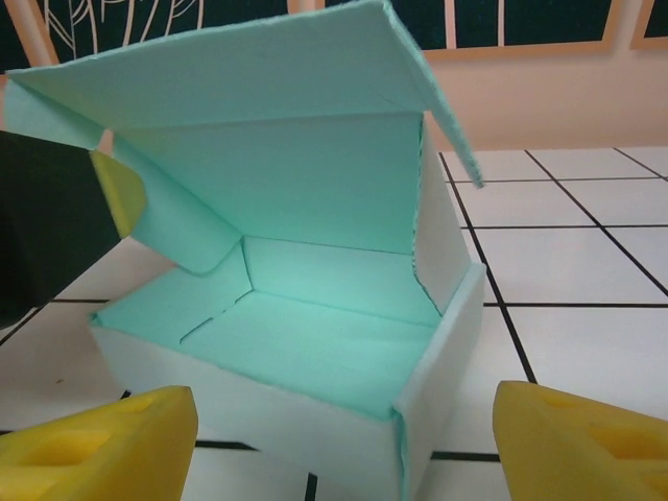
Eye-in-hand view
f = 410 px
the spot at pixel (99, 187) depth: 0.153 m
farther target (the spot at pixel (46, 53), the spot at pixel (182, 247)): The spot at pixel (46, 53)
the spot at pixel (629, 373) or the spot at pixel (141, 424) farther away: The spot at pixel (629, 373)
